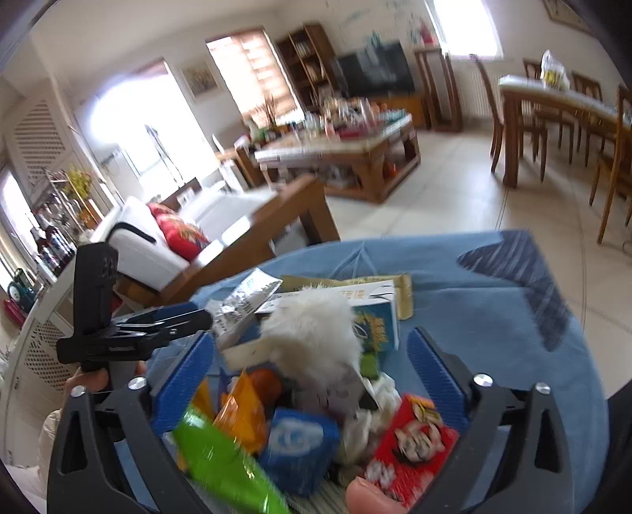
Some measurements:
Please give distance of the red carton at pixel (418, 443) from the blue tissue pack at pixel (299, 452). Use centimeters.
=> About 7.8 cm.
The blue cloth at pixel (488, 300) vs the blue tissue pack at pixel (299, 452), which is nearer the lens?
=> The blue tissue pack.
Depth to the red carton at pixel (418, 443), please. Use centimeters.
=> About 11.2 cm.
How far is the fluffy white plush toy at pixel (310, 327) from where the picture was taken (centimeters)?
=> About 14.5 cm.
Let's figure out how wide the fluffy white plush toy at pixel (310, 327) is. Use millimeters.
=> About 54 mm.
